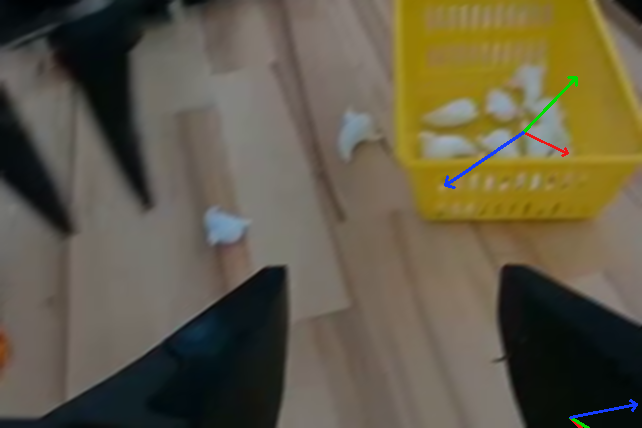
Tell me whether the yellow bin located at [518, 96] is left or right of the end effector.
right
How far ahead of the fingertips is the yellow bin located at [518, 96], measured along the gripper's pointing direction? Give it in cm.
27.5
